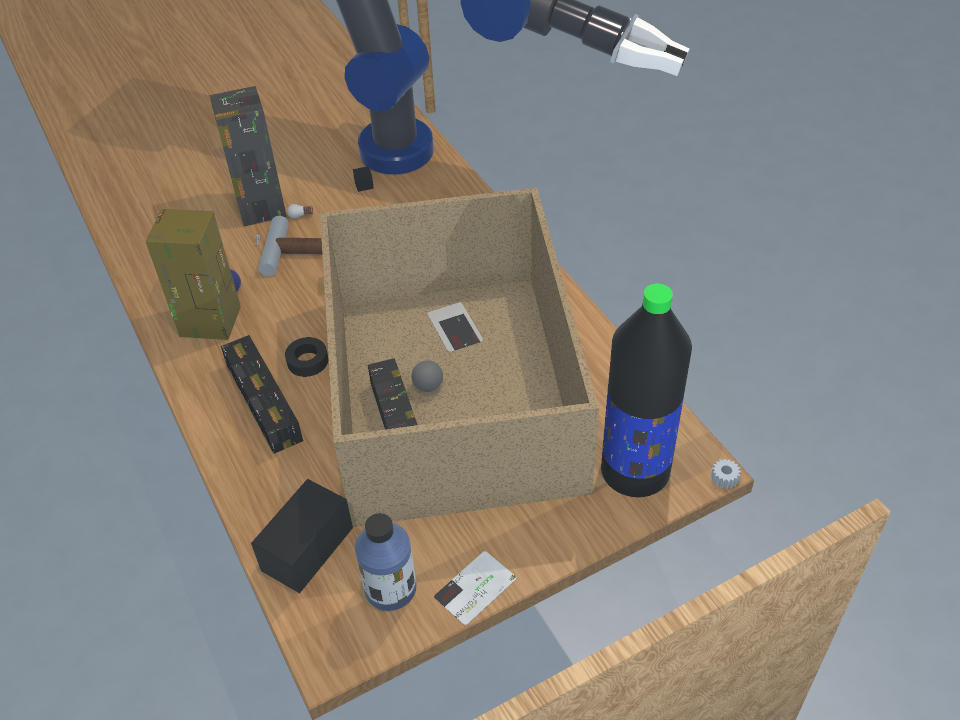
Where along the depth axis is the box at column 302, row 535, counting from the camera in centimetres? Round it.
121

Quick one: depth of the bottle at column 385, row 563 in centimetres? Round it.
114

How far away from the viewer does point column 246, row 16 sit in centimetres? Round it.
212

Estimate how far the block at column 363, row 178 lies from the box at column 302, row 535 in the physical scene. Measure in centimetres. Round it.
71

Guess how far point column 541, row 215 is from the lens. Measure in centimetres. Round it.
141

